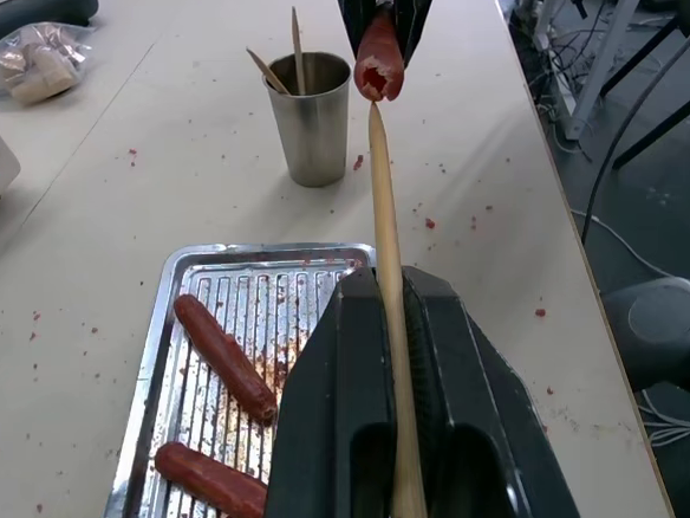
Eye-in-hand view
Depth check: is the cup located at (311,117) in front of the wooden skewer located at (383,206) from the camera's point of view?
no
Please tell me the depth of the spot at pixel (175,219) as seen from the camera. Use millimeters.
340 millimeters
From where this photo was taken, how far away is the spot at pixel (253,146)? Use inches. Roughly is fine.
16 inches
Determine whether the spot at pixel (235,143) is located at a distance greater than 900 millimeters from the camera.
no
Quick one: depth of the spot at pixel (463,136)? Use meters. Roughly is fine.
0.39 meters
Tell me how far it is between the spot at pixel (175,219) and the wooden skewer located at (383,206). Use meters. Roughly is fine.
0.27 meters
